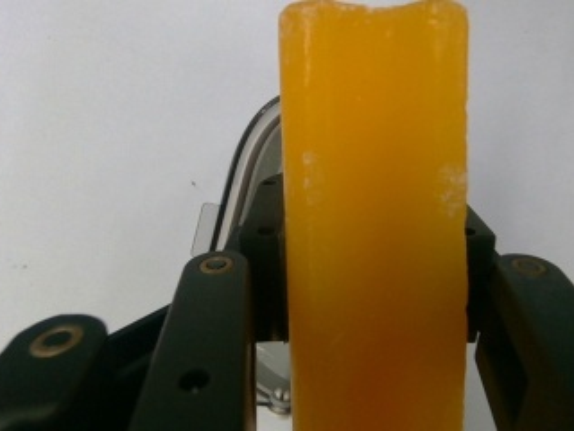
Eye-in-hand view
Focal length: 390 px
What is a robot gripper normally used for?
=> Grasping and holding objects
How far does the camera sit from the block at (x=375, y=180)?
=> 7.0 cm
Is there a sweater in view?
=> No, there is no sweater in view.
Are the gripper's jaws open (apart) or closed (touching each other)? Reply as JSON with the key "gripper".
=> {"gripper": "open"}
